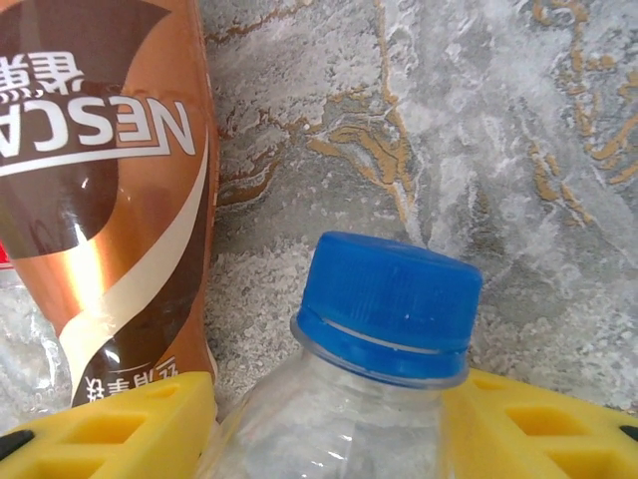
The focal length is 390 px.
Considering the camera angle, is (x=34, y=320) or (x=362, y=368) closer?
(x=362, y=368)

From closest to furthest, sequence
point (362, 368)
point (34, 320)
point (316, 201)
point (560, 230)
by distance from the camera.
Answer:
point (362, 368) < point (560, 230) < point (316, 201) < point (34, 320)

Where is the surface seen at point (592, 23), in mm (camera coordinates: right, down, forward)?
(58, -46, 82)

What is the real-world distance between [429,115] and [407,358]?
0.199 ft

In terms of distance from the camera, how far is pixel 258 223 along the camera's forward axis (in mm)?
116

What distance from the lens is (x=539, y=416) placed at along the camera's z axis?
0.232 ft

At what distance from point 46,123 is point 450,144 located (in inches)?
3.39

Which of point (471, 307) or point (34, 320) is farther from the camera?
point (34, 320)

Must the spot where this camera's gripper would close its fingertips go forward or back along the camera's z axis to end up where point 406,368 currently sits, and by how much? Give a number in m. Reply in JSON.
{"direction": "back", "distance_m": 0.028}

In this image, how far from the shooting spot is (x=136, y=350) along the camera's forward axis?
0.091 meters

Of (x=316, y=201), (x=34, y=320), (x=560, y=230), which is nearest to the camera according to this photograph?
(x=560, y=230)

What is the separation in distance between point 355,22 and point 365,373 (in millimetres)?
89

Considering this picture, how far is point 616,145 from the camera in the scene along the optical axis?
0.081 m

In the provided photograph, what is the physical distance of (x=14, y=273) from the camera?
0.542ft

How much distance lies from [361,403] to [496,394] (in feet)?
0.087

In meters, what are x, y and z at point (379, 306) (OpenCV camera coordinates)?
(0.010, 0.011, 0.064)

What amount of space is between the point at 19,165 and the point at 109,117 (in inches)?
0.75

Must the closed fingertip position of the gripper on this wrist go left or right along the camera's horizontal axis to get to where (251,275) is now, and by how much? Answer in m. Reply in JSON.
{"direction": "left", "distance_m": 0.022}

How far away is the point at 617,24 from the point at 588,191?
0.114ft

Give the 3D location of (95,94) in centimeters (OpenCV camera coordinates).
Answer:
(-4.4, -2.9, 7.6)

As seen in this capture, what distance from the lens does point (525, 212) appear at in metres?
0.088

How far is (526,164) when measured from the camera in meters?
0.088

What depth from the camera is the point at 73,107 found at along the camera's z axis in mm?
74

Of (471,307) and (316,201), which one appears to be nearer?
(471,307)

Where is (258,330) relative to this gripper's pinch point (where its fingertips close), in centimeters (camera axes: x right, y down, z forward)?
(-2.0, -0.8, 2.4)

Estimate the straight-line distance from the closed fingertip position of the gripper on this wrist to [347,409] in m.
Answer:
0.023

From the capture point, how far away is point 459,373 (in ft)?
0.233
